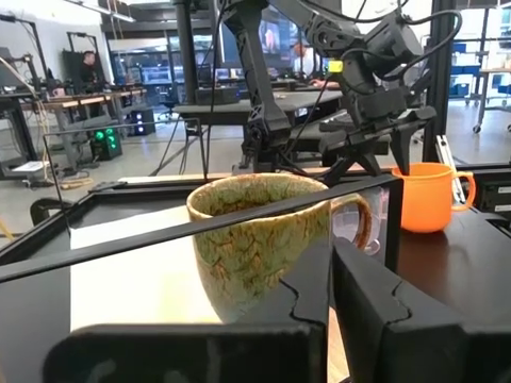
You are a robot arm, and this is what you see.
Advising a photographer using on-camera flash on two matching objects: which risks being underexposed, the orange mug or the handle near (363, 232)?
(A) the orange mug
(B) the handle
A
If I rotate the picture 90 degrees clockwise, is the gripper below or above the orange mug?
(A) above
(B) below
A
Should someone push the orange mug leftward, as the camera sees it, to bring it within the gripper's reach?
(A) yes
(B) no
A
